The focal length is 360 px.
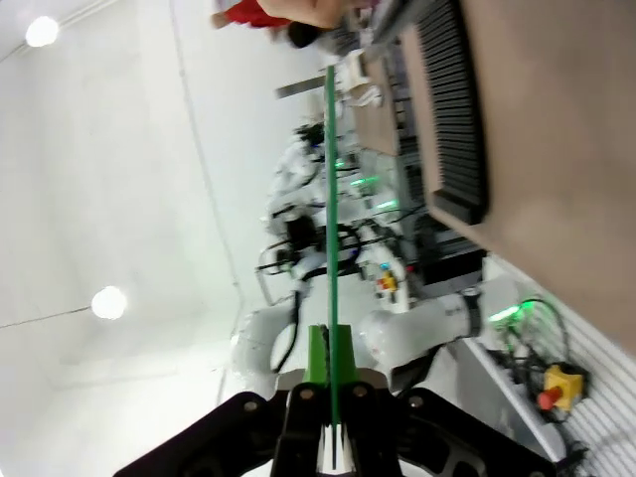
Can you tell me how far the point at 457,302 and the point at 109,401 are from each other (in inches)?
167.44

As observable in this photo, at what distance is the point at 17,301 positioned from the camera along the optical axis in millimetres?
3644

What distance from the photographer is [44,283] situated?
4264mm

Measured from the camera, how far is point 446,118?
0.638m

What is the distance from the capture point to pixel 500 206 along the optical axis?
56.3 cm

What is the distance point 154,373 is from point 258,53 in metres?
4.558

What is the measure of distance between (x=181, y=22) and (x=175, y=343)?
4658 millimetres

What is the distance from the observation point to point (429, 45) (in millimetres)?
609

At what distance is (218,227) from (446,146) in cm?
494.7

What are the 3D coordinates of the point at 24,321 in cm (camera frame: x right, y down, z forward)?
(-413.9, 106.0, 369.4)

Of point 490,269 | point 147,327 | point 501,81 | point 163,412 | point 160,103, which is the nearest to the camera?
point 501,81

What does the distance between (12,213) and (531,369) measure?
229.25 inches

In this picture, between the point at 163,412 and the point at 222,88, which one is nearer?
the point at 163,412

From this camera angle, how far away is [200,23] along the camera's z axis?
426.2 cm

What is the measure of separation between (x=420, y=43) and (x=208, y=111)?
185.55 inches

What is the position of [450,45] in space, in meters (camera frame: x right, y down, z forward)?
(0.230, -0.351, 0.527)

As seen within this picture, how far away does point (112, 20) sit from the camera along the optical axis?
155.10 inches

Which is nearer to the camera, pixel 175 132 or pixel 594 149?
pixel 594 149

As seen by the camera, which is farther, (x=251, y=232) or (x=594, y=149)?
(x=251, y=232)

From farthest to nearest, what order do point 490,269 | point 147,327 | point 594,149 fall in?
point 147,327 → point 490,269 → point 594,149

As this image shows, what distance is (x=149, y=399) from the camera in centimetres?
351.7

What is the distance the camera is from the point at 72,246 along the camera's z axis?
477.8 centimetres

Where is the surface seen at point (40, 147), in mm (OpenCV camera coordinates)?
(-4396, -1549, 4237)
